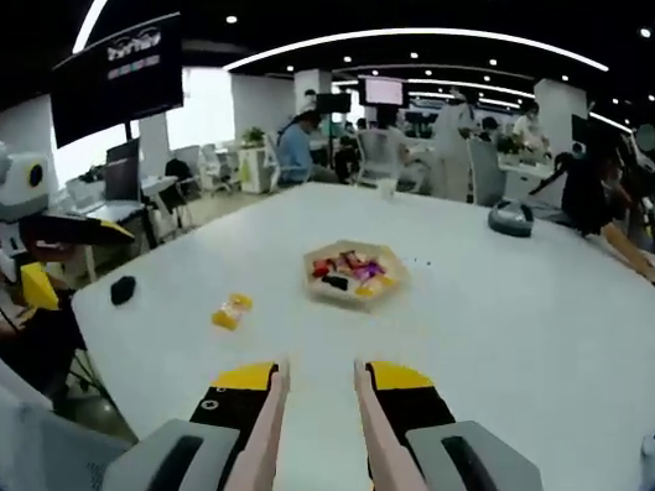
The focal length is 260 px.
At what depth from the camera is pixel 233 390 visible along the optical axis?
7.8 centimetres

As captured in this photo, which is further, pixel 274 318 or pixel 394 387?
pixel 274 318

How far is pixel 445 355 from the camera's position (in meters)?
0.330

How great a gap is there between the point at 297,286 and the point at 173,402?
280mm

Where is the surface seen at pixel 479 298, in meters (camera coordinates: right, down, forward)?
(0.298, 0.105, 0.443)

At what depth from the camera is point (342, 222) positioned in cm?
68.9

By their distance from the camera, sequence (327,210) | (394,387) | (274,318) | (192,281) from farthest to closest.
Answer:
(327,210) > (192,281) > (274,318) > (394,387)

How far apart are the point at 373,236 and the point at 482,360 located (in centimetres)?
38.6

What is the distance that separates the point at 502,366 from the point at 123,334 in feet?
1.911

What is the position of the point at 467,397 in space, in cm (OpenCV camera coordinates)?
(18.4, 20.1, 26.5)

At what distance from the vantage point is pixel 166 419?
208 millimetres

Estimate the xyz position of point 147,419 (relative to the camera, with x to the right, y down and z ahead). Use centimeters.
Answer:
(-20.8, 20.6, 19.9)

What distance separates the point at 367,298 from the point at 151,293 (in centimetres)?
37.9

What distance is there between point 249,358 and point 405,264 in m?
0.364

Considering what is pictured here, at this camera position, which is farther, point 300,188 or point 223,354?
point 300,188

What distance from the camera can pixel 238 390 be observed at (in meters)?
0.078

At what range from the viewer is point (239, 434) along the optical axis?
54mm

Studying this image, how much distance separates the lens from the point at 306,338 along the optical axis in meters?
0.350

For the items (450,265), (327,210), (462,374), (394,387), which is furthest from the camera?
(327,210)

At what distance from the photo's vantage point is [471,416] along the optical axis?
0.787 ft

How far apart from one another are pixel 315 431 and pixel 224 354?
157 millimetres

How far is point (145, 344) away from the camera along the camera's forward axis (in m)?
0.292

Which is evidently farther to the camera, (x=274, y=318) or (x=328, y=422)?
(x=274, y=318)
